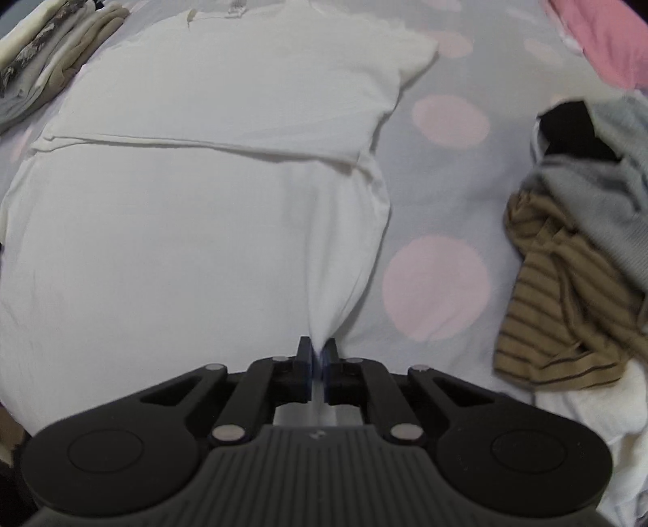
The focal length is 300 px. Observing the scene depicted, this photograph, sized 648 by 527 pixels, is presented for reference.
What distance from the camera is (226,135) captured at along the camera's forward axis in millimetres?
223

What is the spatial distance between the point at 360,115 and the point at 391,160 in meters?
0.049

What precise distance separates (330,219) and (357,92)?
0.424 ft

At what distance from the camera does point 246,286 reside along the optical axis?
188 mm

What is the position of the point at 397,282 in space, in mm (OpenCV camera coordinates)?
(46, 4, 184)

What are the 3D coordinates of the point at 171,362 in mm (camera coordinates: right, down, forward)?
(-100, 57, 178)

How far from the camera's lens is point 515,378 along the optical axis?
155 mm

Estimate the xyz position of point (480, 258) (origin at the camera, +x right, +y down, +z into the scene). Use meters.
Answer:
(0.105, -0.011, 0.185)

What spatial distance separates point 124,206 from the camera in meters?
0.213

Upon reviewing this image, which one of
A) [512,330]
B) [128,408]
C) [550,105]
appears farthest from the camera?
[550,105]

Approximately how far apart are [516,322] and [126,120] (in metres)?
0.390

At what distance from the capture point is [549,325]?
0.150 m

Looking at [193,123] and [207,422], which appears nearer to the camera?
[207,422]

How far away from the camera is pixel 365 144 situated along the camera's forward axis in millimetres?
207

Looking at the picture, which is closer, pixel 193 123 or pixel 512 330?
pixel 512 330

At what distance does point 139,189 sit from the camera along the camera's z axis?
0.216 meters

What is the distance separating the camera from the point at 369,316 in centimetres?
17.9

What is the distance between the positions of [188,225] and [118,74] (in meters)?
0.319

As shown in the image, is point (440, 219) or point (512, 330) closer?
point (512, 330)

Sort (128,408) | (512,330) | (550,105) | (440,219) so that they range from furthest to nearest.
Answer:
(550,105), (440,219), (512,330), (128,408)

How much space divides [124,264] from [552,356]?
0.307 meters

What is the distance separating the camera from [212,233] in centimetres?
19.9

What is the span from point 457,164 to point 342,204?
9.8 cm
